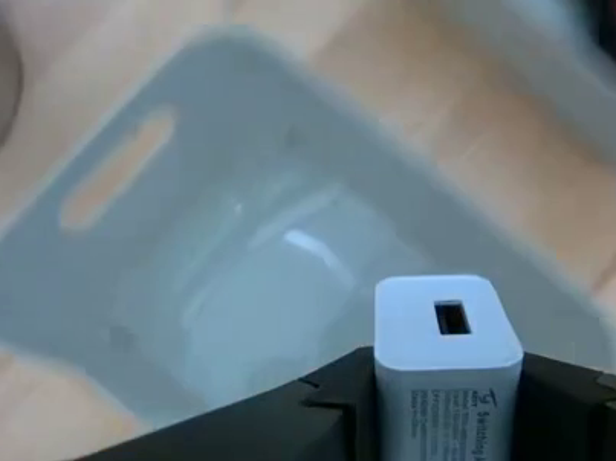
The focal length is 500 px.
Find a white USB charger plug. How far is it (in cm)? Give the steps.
Position in the image: (447, 400)
Opposite edges: (379, 412), (512, 412)
Apparent size = 512 - 379 = 133 px
Actual size ≈ 2.2 cm
Depth = focal length * actual size / apparent size = 500 * 2.2 / 133 = 8.3 cm
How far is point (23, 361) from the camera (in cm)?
24.1
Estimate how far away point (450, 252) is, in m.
0.269
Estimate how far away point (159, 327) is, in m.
0.250
